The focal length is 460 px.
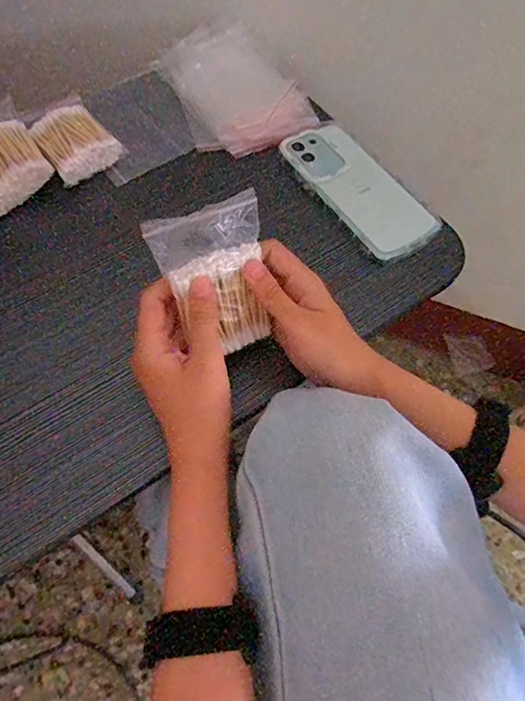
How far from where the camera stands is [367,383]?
316 mm

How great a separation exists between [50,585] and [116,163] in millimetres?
641

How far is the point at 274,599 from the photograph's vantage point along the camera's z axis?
0.883ft

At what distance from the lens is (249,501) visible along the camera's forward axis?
287 millimetres

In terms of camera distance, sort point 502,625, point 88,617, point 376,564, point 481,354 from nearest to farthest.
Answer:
point 376,564, point 502,625, point 88,617, point 481,354

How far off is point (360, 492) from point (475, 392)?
0.730 metres

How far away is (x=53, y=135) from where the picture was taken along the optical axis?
0.427 m

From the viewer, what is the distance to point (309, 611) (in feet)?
0.830

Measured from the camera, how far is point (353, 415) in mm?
276

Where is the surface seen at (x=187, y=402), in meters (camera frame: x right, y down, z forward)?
(-0.048, 0.033, 0.296)

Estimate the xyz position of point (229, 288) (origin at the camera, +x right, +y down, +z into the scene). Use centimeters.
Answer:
(-2.3, -4.3, 32.2)

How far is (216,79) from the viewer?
1.544 feet

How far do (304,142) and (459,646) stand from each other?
0.423 m

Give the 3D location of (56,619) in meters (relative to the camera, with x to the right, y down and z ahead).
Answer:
(-0.313, 0.408, 0.705)

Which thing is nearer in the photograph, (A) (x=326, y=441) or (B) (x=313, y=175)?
(A) (x=326, y=441)

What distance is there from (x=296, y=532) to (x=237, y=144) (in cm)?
36.2

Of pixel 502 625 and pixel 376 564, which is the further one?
pixel 502 625

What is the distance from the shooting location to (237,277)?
1.062 feet

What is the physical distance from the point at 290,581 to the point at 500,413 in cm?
17.0

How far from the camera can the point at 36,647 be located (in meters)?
0.689

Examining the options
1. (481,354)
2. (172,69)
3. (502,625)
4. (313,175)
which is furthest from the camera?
(481,354)

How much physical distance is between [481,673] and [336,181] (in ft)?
1.267

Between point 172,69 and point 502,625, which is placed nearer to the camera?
point 502,625
